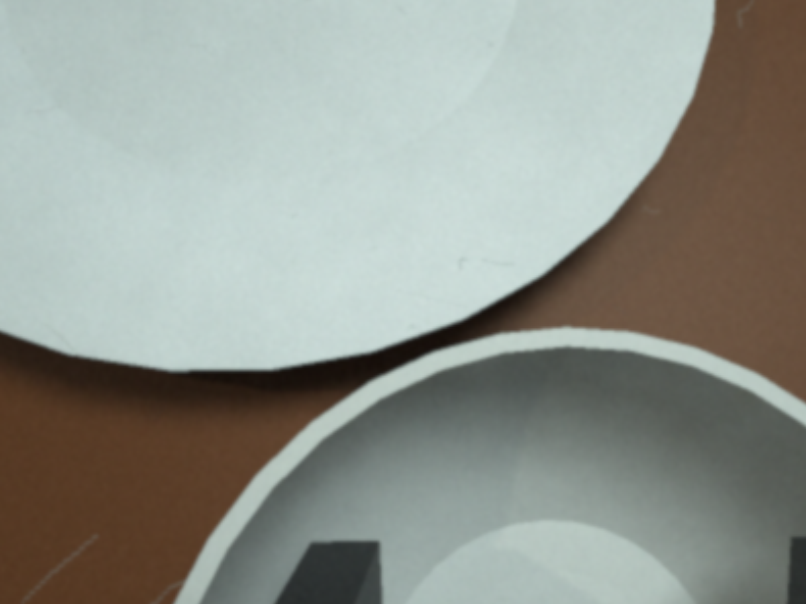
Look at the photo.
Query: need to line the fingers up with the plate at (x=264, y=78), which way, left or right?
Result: left
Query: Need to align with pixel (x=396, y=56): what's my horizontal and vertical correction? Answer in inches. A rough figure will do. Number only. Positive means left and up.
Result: (2, 4)
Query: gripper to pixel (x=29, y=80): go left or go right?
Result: left
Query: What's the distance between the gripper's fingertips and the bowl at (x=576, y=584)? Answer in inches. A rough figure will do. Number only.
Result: 1
